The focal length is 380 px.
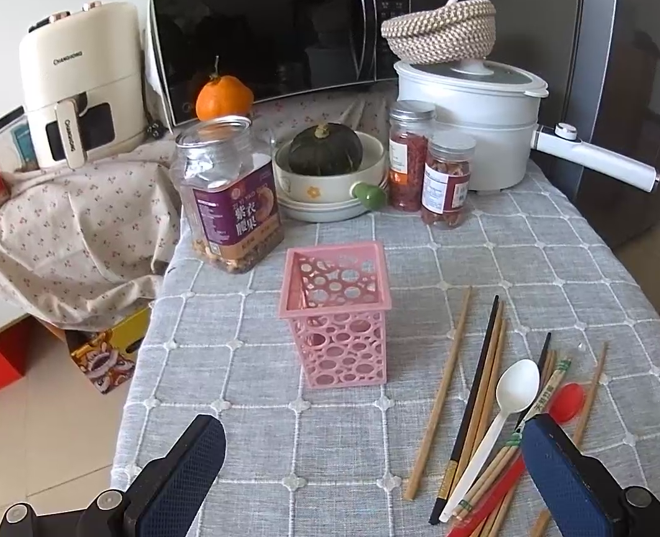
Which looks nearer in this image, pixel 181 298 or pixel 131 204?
pixel 181 298

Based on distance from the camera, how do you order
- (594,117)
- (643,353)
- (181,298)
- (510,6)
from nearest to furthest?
(643,353) < (181,298) < (594,117) < (510,6)

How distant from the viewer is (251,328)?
38.4 cm

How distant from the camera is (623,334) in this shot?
0.32m

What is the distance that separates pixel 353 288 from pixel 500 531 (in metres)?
0.23

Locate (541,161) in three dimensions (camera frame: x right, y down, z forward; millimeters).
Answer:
(418, -229, 666)

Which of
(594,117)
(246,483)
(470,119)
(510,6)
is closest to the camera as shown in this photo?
(246,483)

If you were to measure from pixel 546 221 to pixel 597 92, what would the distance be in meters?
0.28

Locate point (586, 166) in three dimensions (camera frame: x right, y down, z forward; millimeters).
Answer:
(383, -169, 473)

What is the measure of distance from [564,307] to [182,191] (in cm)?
45.1

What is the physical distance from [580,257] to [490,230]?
5.10 inches

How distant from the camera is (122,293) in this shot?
66.1cm

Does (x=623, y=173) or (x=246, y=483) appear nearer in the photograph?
(x=246, y=483)

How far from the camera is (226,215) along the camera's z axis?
398mm

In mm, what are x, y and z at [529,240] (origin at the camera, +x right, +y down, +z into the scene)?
(264, -42, 458)

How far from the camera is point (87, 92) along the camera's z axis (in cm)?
50.2

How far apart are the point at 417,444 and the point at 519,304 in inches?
7.93

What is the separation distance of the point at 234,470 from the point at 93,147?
58.9 centimetres

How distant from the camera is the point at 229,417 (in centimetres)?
30.4

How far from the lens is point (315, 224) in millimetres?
510

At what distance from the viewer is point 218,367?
13.80 inches

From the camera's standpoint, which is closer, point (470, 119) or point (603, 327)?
point (603, 327)

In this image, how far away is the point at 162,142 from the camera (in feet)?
2.01
